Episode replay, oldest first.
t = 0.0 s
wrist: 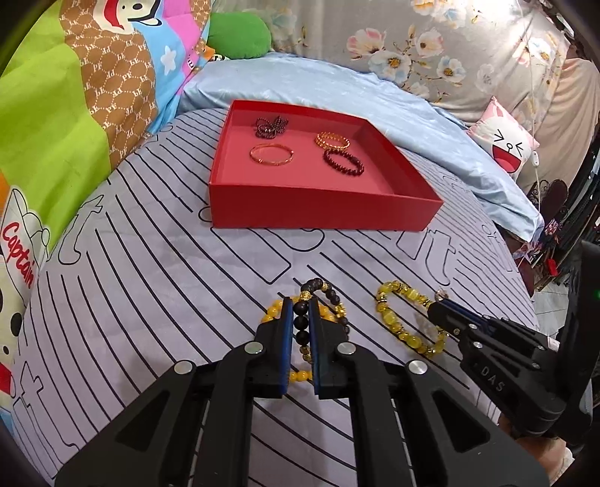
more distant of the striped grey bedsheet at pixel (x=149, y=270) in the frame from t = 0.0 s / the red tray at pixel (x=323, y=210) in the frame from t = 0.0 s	the red tray
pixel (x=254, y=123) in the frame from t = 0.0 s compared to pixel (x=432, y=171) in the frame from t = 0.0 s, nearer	pixel (x=254, y=123) in the frame from t = 0.0 s
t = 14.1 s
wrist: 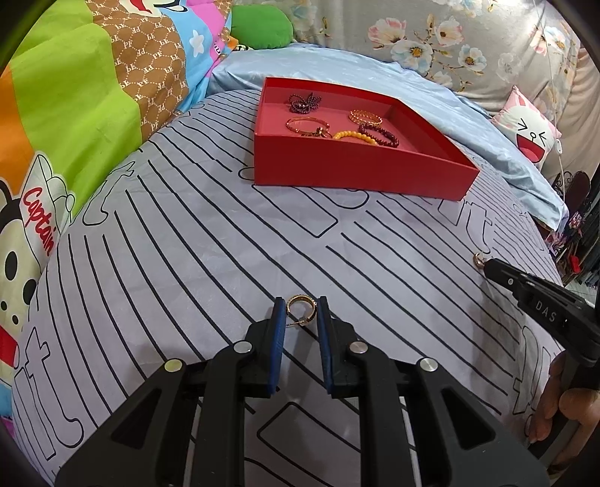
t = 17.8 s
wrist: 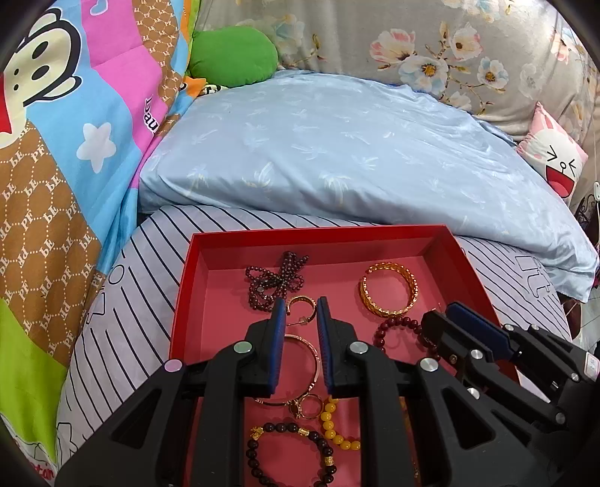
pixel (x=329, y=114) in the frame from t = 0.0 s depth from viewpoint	0.351 meters
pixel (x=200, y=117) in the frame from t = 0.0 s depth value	0.345 meters
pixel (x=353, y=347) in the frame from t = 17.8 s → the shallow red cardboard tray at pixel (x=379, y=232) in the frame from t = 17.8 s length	0.138 meters
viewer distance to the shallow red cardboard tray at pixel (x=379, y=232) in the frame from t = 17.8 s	0.196 meters
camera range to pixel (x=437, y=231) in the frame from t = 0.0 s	0.273 meters
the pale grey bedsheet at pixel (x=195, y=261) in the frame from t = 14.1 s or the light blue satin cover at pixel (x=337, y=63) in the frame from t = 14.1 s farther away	the light blue satin cover
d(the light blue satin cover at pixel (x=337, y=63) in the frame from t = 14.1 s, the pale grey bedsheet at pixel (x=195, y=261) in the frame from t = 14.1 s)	0.780 meters
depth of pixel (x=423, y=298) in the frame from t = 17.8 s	0.197 meters
